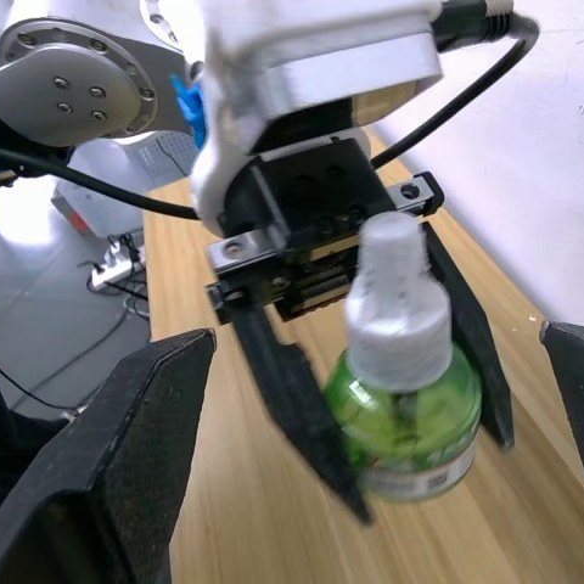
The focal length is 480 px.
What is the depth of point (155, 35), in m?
0.175
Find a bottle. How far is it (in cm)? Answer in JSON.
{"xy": [403, 389], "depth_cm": 11.7}
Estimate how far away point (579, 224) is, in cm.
27.0
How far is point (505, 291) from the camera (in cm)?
37.3
